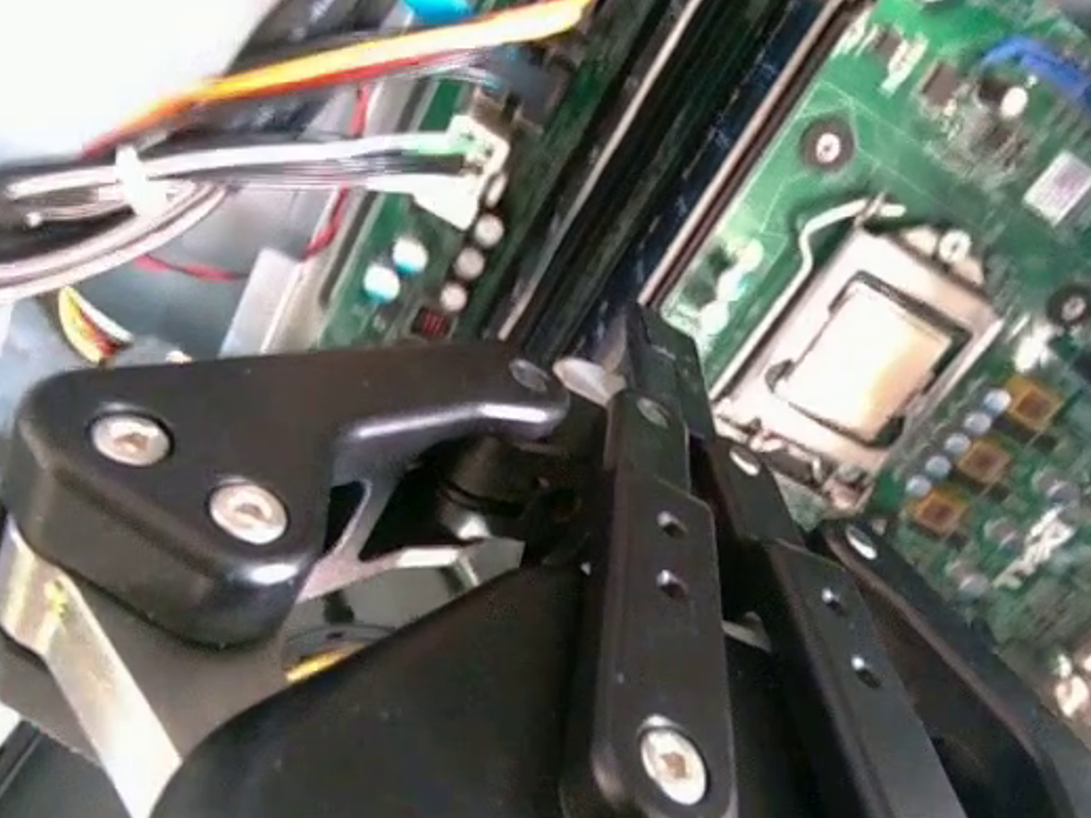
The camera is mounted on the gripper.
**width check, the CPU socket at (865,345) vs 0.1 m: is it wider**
No

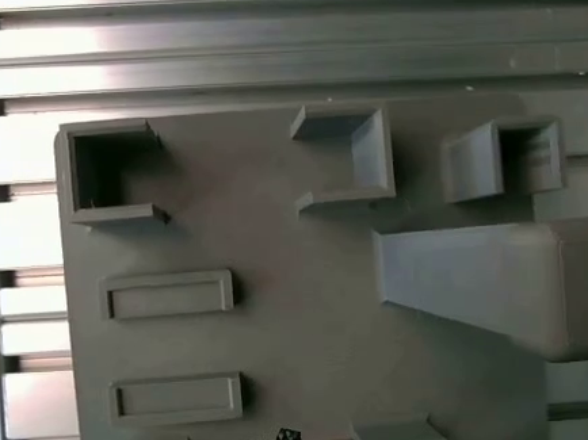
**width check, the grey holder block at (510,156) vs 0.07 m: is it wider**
No

